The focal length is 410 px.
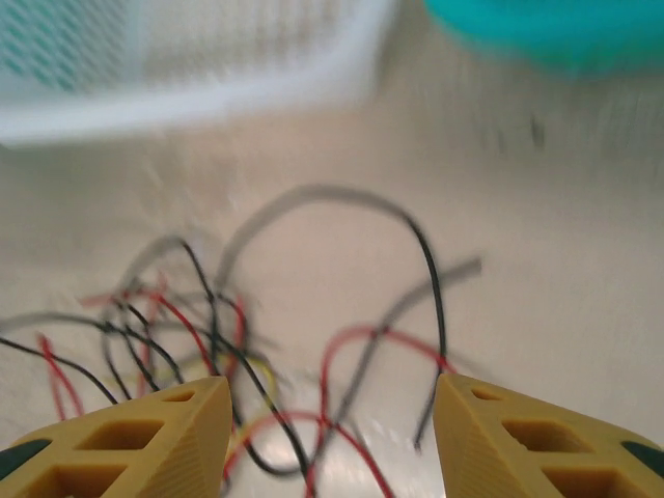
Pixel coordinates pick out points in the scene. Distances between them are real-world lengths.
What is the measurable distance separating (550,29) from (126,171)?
0.974 ft

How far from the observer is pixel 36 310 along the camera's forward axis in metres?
0.343

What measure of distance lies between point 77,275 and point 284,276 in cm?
19.1

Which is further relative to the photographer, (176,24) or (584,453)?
(176,24)

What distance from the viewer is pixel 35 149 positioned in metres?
0.358

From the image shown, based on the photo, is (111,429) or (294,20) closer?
(111,429)

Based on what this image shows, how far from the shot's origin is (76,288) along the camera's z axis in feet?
1.069

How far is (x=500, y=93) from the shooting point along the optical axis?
0.686 feet

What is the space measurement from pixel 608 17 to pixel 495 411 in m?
0.100

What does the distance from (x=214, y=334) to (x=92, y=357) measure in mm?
123

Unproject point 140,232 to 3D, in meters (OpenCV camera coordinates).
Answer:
(-0.140, -0.010, 0.302)

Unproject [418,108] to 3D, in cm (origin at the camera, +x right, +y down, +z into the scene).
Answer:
(4.9, -7.6, 22.5)

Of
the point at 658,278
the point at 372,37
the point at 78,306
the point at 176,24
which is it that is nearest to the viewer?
the point at 658,278

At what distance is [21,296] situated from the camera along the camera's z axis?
0.353 metres

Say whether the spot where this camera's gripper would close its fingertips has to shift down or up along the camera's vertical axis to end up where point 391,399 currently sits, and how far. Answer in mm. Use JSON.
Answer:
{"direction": "down", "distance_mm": 49}

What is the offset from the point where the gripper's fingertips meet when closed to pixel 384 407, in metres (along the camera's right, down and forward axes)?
(0.029, 0.054, 0.129)

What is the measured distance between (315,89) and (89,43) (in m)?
0.166

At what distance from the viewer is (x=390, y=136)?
231 mm

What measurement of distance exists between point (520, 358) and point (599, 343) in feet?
0.113

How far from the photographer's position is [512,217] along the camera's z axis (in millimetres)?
203

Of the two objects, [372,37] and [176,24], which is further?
[176,24]

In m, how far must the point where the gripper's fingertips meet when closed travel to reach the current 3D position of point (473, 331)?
0.135

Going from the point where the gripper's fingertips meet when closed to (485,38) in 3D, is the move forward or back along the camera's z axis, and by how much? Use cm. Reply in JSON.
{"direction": "forward", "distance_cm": 2.0}

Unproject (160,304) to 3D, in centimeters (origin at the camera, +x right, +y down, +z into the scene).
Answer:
(-12.0, 4.1, 29.0)

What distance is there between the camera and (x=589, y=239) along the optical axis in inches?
7.47

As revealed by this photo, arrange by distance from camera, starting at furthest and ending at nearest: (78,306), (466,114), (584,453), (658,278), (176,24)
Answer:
1. (78,306)
2. (176,24)
3. (466,114)
4. (658,278)
5. (584,453)

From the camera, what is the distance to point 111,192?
31.7cm
